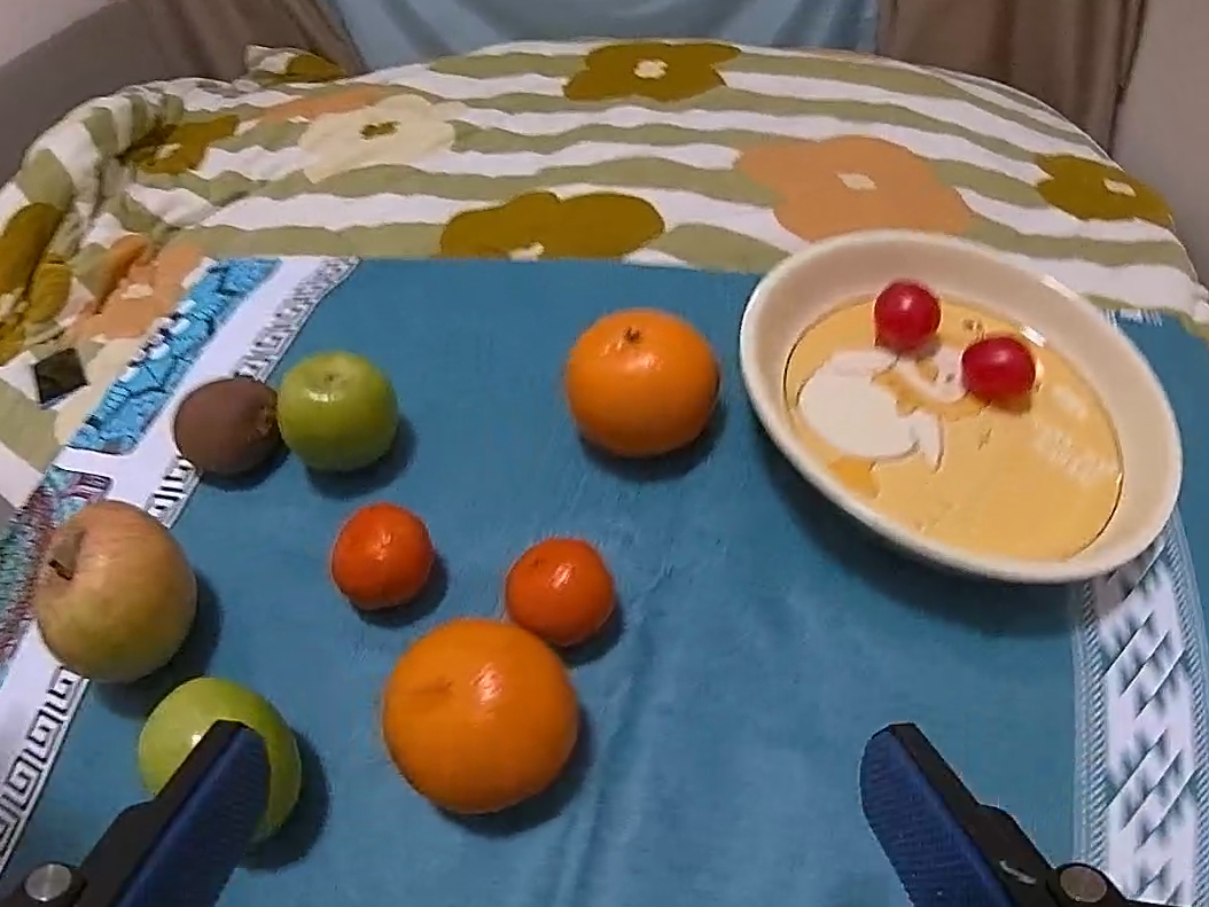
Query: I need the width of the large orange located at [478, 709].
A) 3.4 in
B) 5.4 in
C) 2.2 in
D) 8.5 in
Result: C) 2.2 in
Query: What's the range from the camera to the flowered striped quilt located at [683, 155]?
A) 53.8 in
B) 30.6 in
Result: B) 30.6 in
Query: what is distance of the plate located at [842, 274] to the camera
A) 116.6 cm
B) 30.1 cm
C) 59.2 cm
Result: B) 30.1 cm
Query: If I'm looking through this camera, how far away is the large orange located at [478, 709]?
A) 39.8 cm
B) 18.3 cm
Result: B) 18.3 cm
